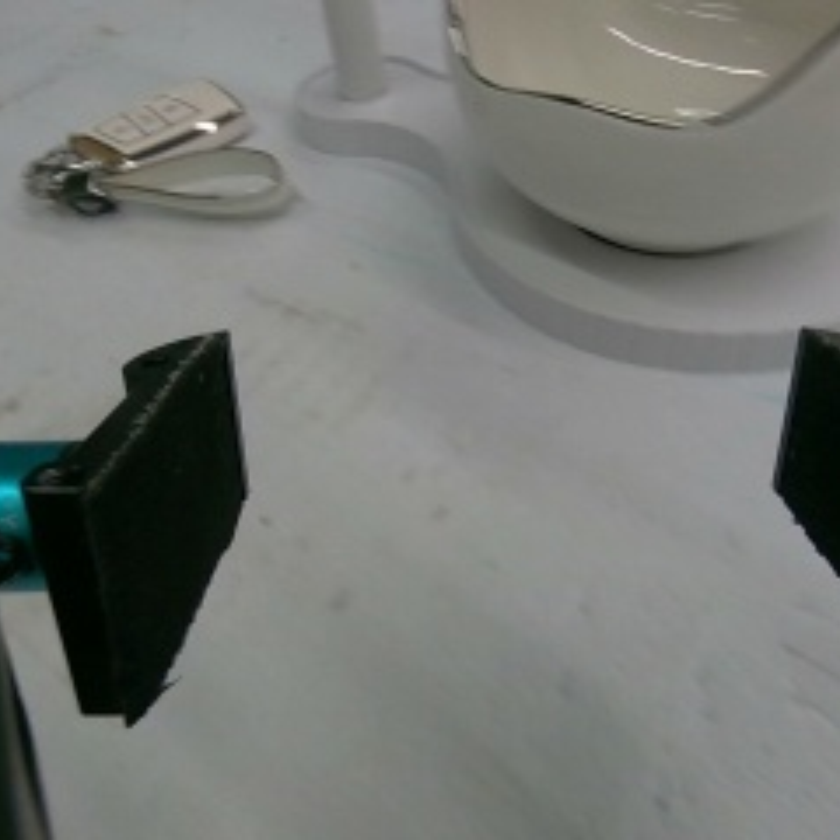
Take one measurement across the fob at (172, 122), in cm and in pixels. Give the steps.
Actual span: about 7.0 cm
Opposite edges: (71, 148), (244, 105)
Apparent span = sqrt((244 - 71)^2 + (148 - 105)^2) = 178 px
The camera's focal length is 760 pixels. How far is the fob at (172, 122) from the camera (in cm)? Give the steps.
Depth = focal length * actual span / apparent span = 760 * 7.0 / 178 = 29.9 cm
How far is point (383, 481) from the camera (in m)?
0.193
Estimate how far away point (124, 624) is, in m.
0.077
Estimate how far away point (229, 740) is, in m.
0.154
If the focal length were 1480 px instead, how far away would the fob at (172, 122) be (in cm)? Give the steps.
Depth = focal length * actual span / apparent span = 1480 * 7.0 / 178 = 58.2 cm
